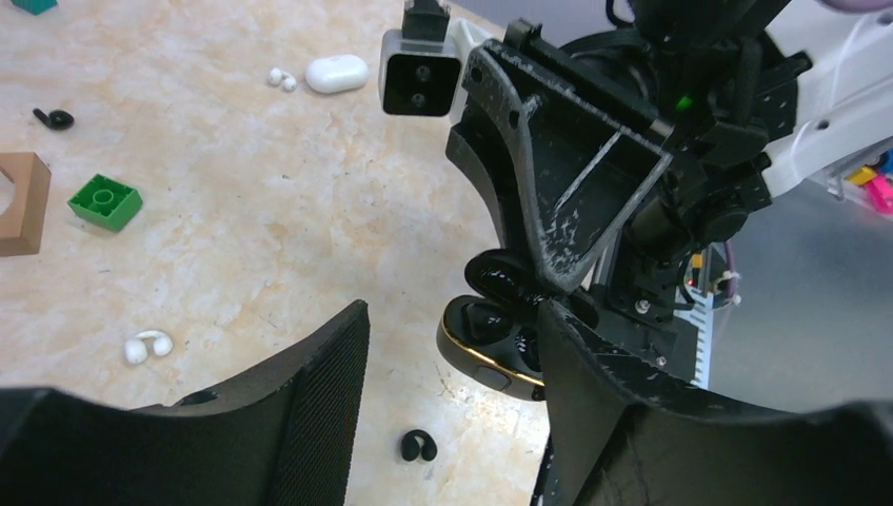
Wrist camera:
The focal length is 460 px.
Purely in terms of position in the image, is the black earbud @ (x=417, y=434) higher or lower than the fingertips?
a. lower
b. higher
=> a.
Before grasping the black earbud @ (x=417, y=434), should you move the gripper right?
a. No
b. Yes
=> a.
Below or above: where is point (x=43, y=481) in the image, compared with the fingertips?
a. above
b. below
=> b.
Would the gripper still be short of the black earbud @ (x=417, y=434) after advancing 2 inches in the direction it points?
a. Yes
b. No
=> b.
